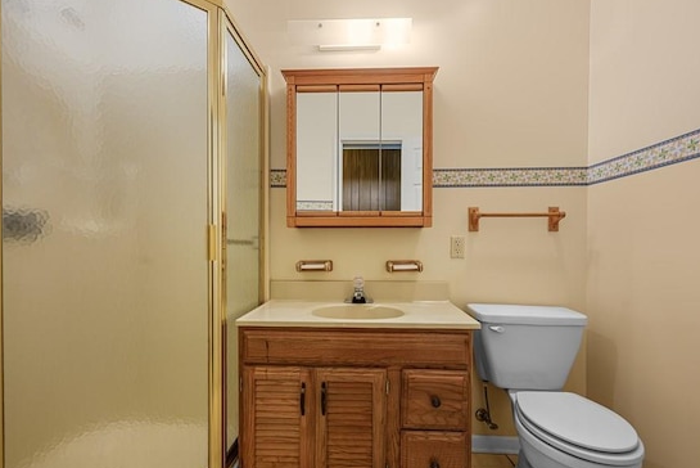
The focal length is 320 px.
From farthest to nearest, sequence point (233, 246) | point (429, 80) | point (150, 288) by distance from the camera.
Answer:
point (429, 80)
point (233, 246)
point (150, 288)

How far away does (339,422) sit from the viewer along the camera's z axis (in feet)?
4.21

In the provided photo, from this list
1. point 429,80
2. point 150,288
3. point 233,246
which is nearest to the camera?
point 150,288

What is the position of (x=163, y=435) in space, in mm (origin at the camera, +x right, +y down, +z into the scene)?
(-654, 707, 1139)

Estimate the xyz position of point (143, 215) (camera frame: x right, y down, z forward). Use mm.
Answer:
(-690, -62, 1088)

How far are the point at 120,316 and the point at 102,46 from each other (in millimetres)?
839

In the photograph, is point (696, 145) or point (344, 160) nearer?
point (696, 145)

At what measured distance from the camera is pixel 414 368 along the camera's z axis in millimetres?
1277

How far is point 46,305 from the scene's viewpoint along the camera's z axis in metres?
0.92

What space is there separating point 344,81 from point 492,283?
132 cm

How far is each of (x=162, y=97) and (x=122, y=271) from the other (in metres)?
0.60

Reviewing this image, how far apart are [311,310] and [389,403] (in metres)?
0.52

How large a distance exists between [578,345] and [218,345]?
157cm

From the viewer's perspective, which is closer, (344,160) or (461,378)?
(461,378)

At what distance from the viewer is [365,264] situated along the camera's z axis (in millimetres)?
1765

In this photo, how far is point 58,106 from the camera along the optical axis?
3.04ft

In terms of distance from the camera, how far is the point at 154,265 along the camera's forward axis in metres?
1.11

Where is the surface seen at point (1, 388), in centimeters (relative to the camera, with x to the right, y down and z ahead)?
(-90, 40, 84)

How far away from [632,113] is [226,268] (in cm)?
188

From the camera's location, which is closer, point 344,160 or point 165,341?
point 165,341

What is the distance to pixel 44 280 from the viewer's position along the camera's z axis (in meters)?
0.92

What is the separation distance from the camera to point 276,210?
179 centimetres

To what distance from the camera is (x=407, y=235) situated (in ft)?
5.76
